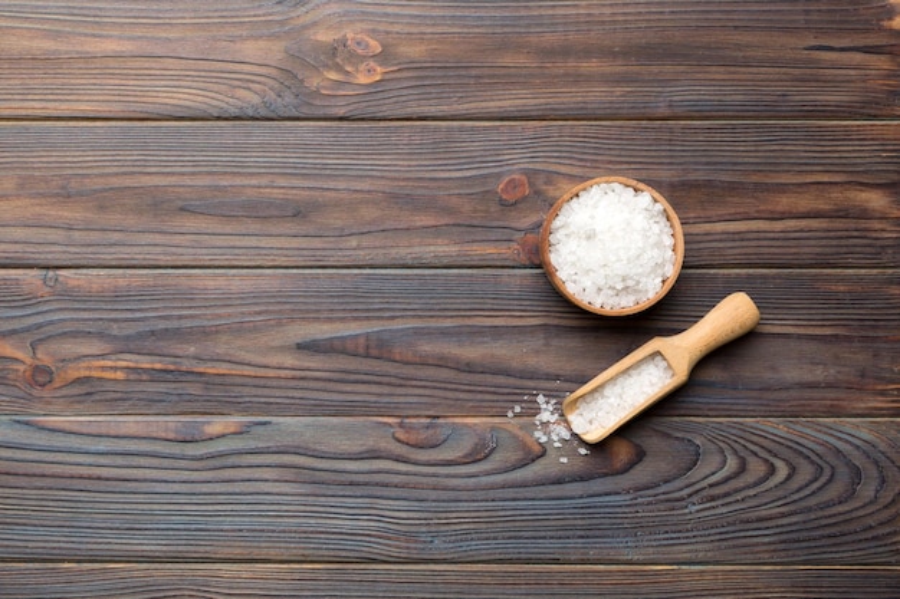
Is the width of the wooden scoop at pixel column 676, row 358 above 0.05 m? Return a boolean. False
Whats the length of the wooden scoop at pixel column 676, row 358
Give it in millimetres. Estimated 136 mm.
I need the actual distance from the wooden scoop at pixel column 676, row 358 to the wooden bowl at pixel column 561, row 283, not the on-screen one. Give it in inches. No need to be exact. It's about 3 in.
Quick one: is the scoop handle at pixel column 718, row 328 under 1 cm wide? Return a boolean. False
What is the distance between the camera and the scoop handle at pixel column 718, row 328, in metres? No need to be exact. Approximately 0.89 m.
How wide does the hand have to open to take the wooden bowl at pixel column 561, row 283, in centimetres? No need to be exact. I'd say 9 cm.
